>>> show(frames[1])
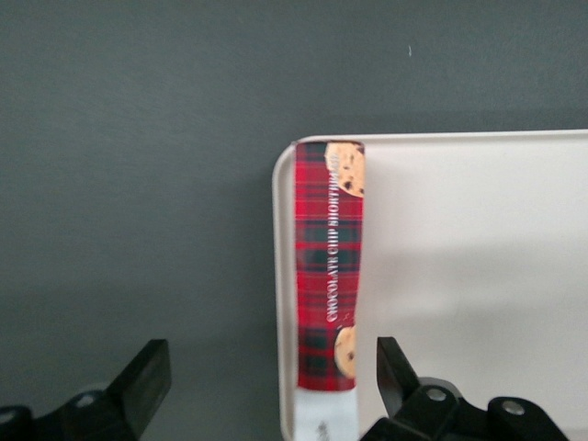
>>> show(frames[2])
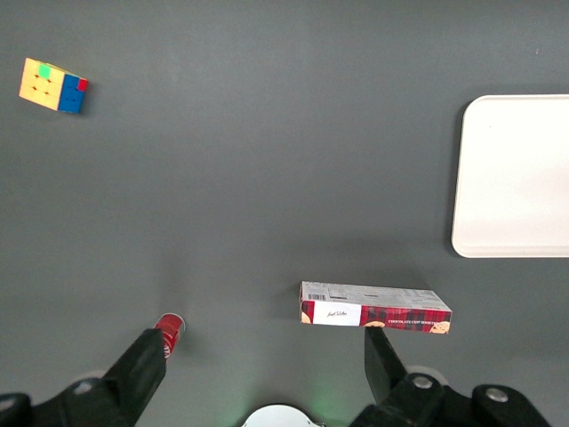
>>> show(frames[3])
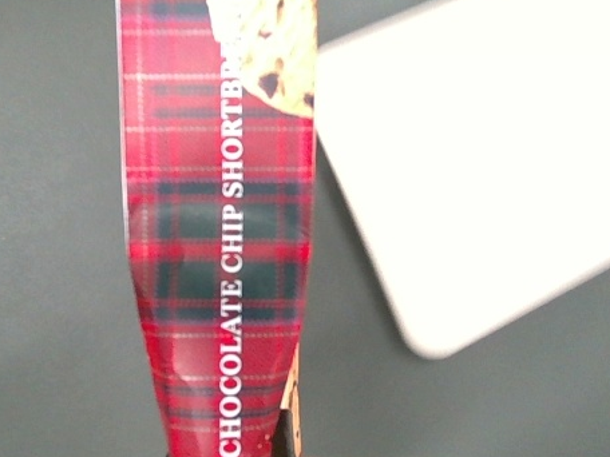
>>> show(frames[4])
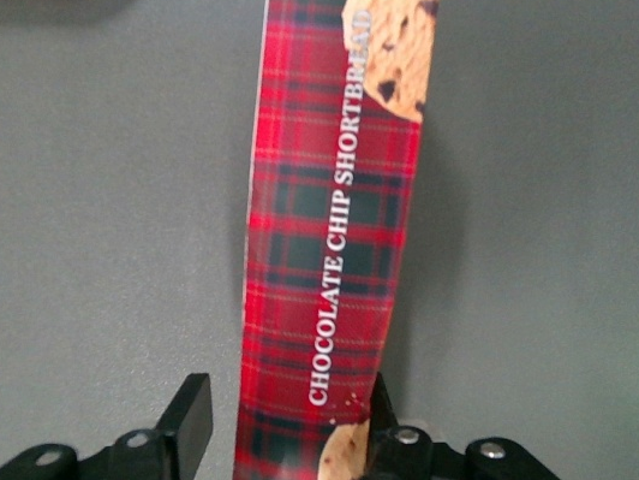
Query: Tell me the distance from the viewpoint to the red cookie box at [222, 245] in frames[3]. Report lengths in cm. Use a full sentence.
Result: In camera coordinates, the red cookie box at [222, 245] in frames[3] has a depth of 10.2 cm.
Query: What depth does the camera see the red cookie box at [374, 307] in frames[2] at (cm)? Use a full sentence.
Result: The camera is separated from the red cookie box at [374, 307] in frames[2] by 53.7 cm.
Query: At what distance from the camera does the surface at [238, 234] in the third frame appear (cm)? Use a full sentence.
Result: The depth of the surface at [238, 234] in the third frame is 10.2 cm.
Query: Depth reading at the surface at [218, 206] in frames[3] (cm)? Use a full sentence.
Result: The surface at [218, 206] in frames[3] lies at roughly 10.1 cm from the camera.
